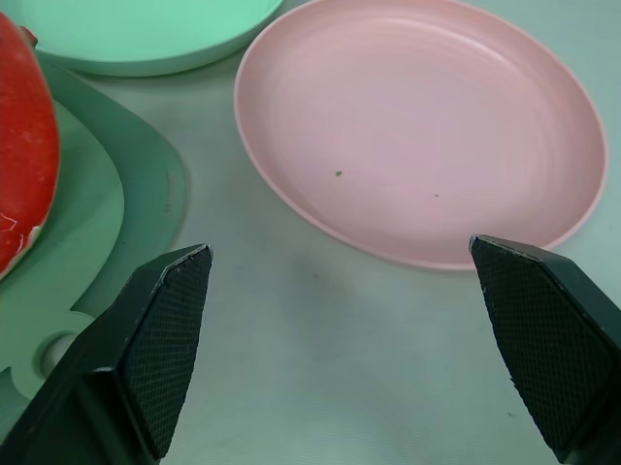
How far is the spot at x=147, y=196 from where the picture was taken? (Unit: cm) Leave out the unit.
Answer: 17.8
How far is the spot at x=572, y=331 from where the picture was taken? (Unit: cm) Leave out the unit.
Answer: 6.4
How far is the spot at x=80, y=235 from where the picture was taken? (Unit: cm) Leave out the unit.
Answer: 16.1
